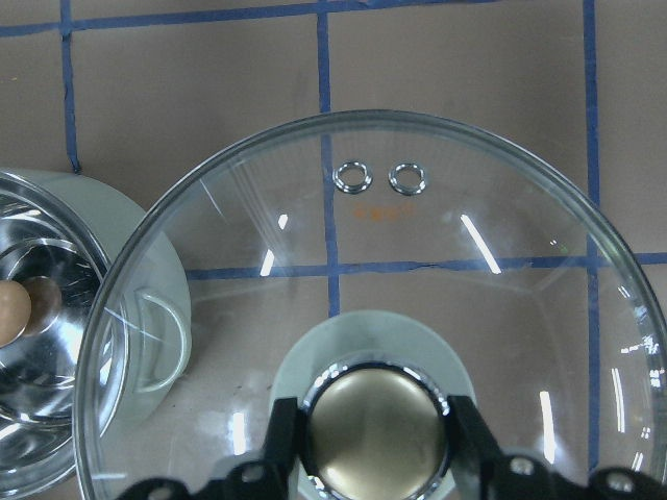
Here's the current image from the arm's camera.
the spot at pixel (428, 482) depth from viewpoint	14 centimetres
the spot at pixel (428, 482)–the spot at pixel (72, 65) distance	49 centimetres
the spot at pixel (347, 201) or the spot at pixel (134, 273) in front	the spot at pixel (134, 273)
straight-line distance the spot at pixel (134, 273) to the spot at pixel (627, 204)	41 centimetres
